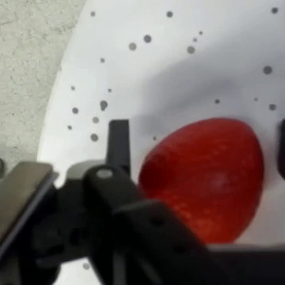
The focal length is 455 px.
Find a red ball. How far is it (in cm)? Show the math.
Pixel: (207, 167)
Endpoints: (168, 135), (256, 210)
Apparent size = √((256 − 168)² + (210 − 135)²) = 116 px
Physical size ≈ 4.1 cm
Distance = focal length × physical size ÷ apparent size = 455 × 4.1 ÷ 116 = 16.1 cm
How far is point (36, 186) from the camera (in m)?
0.113
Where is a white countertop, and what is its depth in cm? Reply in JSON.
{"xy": [173, 57], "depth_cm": 17.6}
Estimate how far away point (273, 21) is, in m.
0.163
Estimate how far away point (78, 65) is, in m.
0.187
